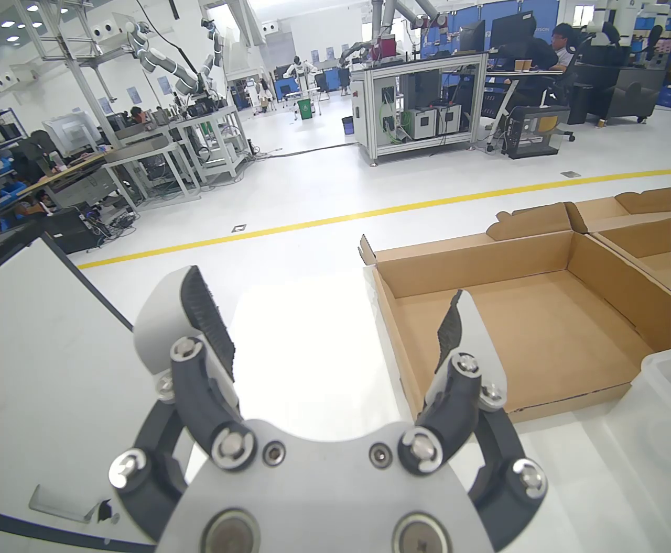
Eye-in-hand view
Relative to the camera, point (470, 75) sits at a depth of 2.55 m.
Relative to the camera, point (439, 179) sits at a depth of 2.31 m.
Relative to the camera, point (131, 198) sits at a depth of 3.37 m.
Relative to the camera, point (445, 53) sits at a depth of 2.54 m.
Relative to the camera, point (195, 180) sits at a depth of 3.26 m.
